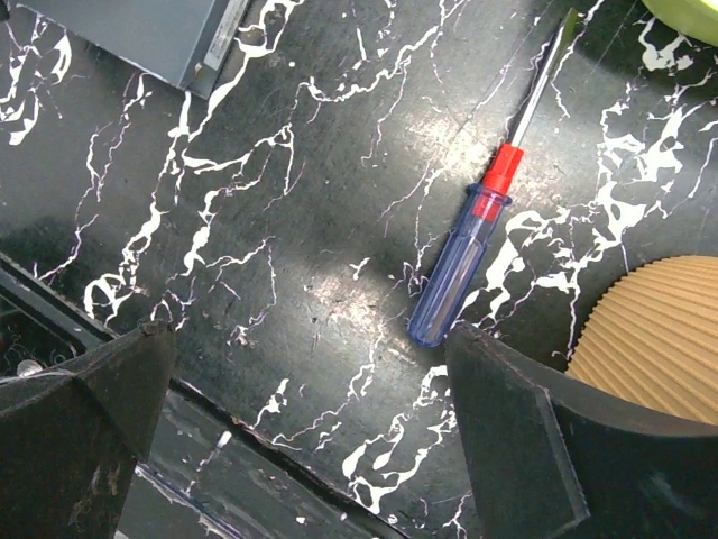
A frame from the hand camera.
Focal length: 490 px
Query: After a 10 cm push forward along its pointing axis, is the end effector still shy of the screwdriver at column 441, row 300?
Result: No.
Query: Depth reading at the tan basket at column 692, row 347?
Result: 18.3 cm.
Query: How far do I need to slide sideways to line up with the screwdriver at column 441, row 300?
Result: Right: 7.0 cm.
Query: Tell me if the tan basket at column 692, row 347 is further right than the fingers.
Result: Yes.
